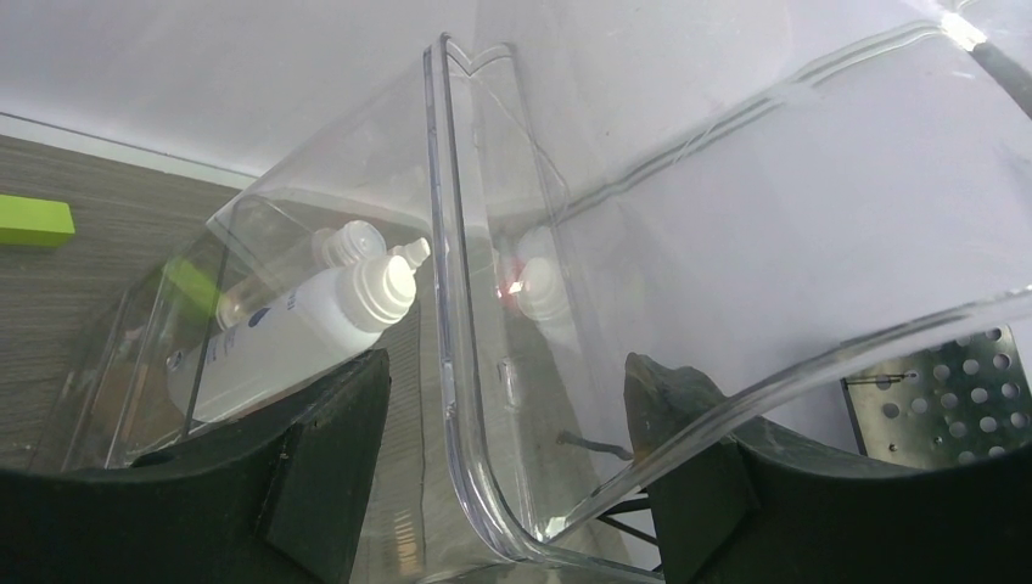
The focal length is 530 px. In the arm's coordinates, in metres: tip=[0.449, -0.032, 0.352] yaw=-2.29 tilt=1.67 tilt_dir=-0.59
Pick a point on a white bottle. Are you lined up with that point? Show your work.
White bottle: pixel (324, 321)
Spot straight below the gripper: below the image
Error right in the image ≈ 0.000 m
Error up in the image ≈ 0.085 m
Image right, in the arm's axes = (cos(yaw), sin(yaw)) = (cos(-2.29), sin(-2.29)) = (-0.659, -0.752)
Image up, in the arm's axes = (-sin(yaw), cos(yaw)) = (0.752, -0.659)
Move = error right × image right + error up × image up = 0.000 × (-0.659, -0.752) + 0.085 × (0.752, -0.659) = (0.064, -0.056) m
Goal = tip + move = (0.449, -0.032) + (0.064, -0.056) = (0.513, -0.088) m
Length of the move = √(0.064² + (-0.056)²) = 0.085 m
Lined up (within 0.02 m)? 0.085 ≥ 0.02, so no
